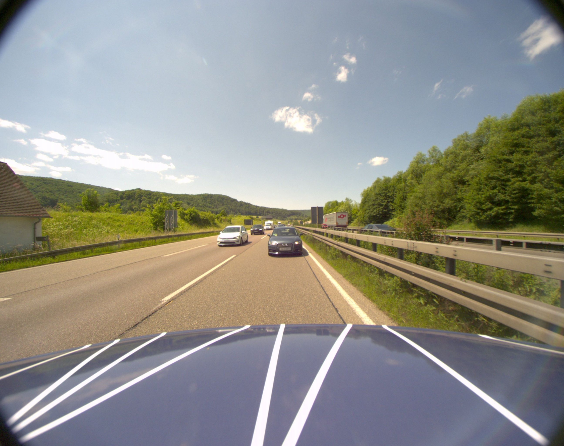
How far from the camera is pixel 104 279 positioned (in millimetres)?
6728

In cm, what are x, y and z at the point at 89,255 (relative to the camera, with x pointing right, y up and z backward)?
(-1163, -181, -1189)

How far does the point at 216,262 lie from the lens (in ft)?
30.2

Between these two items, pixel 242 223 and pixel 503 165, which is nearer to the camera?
pixel 503 165

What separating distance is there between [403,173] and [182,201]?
60.1m

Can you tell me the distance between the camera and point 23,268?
8.64m

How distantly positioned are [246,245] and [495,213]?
1065 inches

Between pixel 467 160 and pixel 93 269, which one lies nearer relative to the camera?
pixel 93 269

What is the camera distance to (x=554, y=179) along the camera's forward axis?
16.9 metres

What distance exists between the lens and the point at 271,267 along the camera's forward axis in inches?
308

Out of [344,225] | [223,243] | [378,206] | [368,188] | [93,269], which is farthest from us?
[368,188]

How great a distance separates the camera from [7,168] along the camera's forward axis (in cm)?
1524

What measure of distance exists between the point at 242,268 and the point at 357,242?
4.35 metres

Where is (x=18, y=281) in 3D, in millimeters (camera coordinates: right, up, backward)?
(-9141, -1952, -6834)

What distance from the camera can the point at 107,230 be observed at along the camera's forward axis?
24.7 meters

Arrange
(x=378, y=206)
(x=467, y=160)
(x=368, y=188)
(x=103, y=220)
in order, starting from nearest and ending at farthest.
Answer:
(x=103, y=220) → (x=467, y=160) → (x=378, y=206) → (x=368, y=188)

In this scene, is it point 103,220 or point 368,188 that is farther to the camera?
point 368,188

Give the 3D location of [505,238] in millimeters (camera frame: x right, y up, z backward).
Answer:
(19713, -1152, -17574)

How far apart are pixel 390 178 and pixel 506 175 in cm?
4056

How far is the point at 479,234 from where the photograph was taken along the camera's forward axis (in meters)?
19.5

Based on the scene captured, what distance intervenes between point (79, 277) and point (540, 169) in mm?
33408

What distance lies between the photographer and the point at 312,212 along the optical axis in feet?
76.5

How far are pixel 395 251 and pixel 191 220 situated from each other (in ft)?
132
